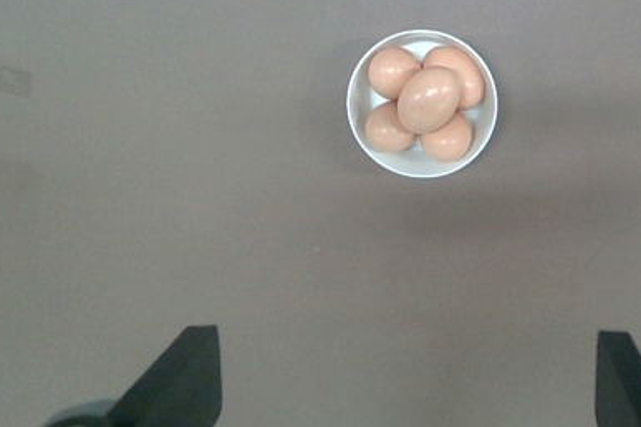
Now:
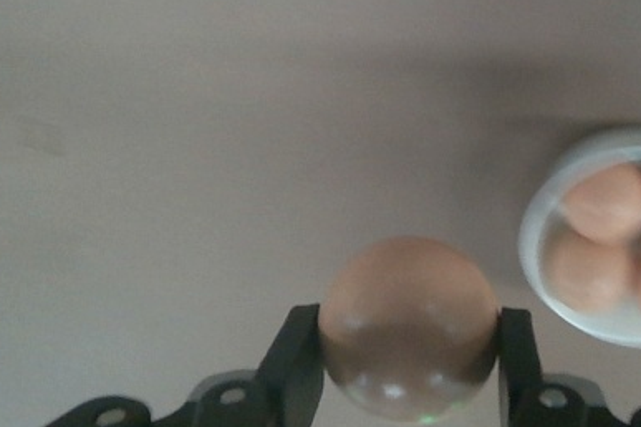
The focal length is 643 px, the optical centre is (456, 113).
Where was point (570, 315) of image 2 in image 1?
[380, 161]
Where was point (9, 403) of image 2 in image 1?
out of view
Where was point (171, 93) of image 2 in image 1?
[115, 41]
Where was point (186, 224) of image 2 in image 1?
[117, 145]
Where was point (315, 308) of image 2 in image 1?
on the gripper
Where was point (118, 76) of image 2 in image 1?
[78, 32]
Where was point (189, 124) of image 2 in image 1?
[126, 64]
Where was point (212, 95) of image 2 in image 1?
[143, 40]
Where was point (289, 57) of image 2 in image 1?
[196, 9]
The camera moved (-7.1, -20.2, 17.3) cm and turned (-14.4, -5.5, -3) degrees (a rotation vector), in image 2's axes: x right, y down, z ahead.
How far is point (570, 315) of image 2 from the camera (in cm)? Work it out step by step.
Same point in image 1: (380, 161)
Lens distortion: small
Without the rotation = (380, 161) rotated by (14.4, 5.5, 3) degrees = (444, -4)
Disparity in y = -4 − 315 = -319 px
Pixels from centre = -4 − 113 = -117 px
Depth = (focal length × move down − pixels from centre × move ahead) / disparity = (643 × (-20.2) − (-117) × 17.3) / (-319) = (-12988.6 − (-2024.1)) / (-319) = -10964.5 / (-319) = 34.4 cm
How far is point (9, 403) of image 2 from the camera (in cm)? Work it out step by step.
Same point in image 1: out of view, so can't triangulate
Estimated depth ≈ 51.5 cm
